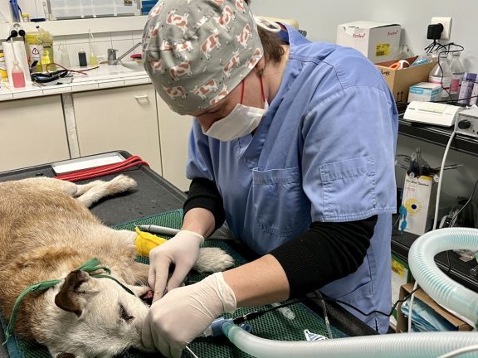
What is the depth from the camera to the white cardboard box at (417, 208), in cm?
214.8
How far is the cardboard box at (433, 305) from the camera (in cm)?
195.2
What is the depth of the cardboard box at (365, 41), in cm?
242.2
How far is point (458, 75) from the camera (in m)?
2.23
